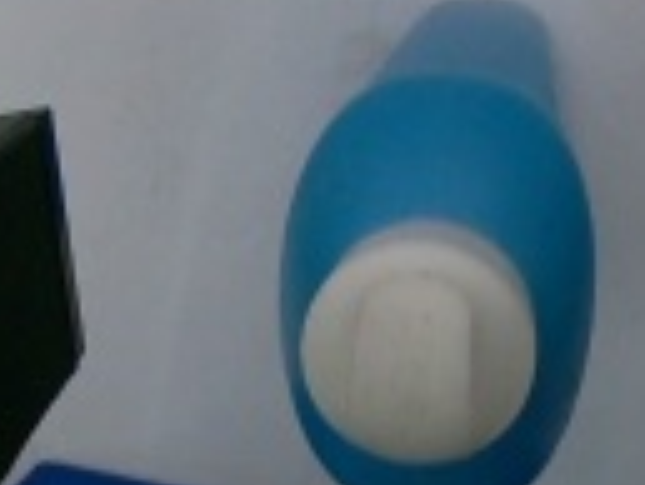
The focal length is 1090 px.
Q1. How far is the white cap at (417,352) from me, looking through this camera? Measure in cm.
A1. 14.4 centimeters

Q2. For this image, is the spot at (192,77) less than 55 centimeters away from the camera? Yes or no?
A2. Yes

Q3. Give me the direct distance from the spot at (117,222) to the white cap at (417,352). Measure in cm.
A3. 23.4 centimeters

Q4. I need to know if the spot at (357,377) is closer than 30 centimeters to the camera. Yes or no?
A4. Yes

Q5. How far away does the spot at (347,252) sit from the point where this was shot? Measure in cm.
A5. 16.0 centimeters

Q6. which of the spot at (117,222) and the spot at (402,287) does the camera see from farther away
A6. The spot at (117,222)

